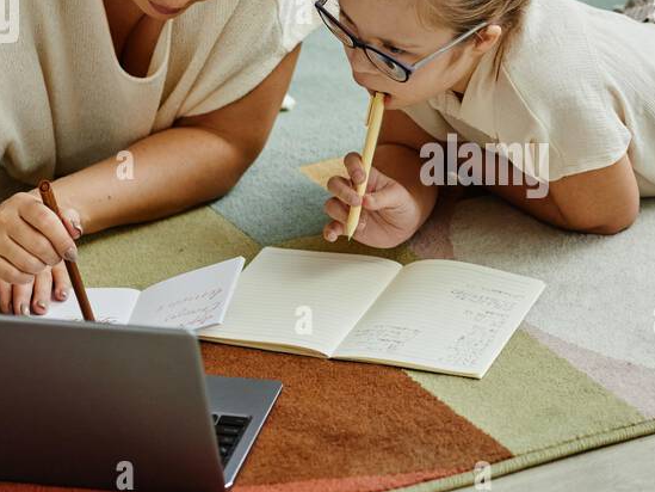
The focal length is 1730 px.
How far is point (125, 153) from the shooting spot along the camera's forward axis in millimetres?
1992

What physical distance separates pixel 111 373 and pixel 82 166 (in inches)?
24.7

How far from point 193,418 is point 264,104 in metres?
0.62

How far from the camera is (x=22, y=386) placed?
1515 mm

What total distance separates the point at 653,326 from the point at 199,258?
51cm

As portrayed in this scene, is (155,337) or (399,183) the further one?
(399,183)

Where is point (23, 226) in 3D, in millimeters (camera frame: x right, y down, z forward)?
(-295, -19, 1724)

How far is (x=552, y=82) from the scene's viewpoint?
183 centimetres

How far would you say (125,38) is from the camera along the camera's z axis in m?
1.99

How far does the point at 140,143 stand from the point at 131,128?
2cm

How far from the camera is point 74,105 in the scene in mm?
1986

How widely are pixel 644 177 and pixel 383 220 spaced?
0.31 metres

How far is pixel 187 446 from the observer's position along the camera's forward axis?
153 cm

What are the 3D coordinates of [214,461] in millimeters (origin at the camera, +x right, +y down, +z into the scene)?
(-99, 189, 1543)

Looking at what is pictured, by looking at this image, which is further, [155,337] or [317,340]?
[317,340]

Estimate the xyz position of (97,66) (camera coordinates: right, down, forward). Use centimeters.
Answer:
(-25, -20, 194)

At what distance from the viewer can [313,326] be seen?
1796 mm

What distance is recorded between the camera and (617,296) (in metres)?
1.86

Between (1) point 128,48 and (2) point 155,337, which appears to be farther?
(1) point 128,48

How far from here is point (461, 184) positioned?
2.06 metres

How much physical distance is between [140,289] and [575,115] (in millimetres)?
507
